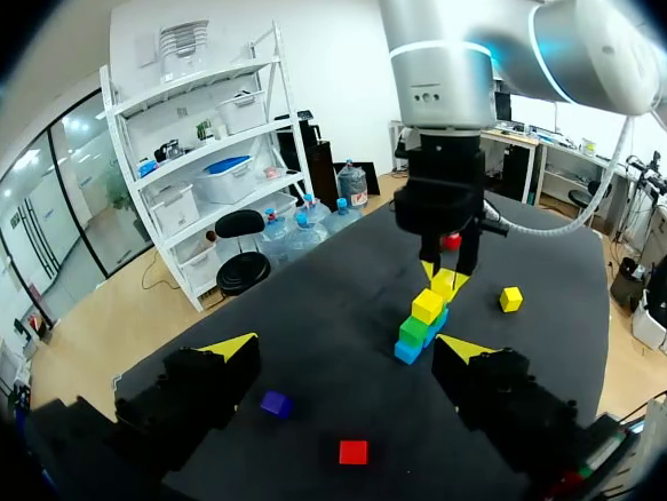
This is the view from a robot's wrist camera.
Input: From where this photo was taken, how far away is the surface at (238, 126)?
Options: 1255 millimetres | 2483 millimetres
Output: 1255 millimetres
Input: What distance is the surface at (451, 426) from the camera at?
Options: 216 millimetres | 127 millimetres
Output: 216 millimetres
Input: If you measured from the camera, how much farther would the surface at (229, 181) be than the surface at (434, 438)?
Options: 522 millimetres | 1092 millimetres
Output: 1092 millimetres
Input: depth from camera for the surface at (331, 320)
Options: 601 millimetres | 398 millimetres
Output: 398 millimetres
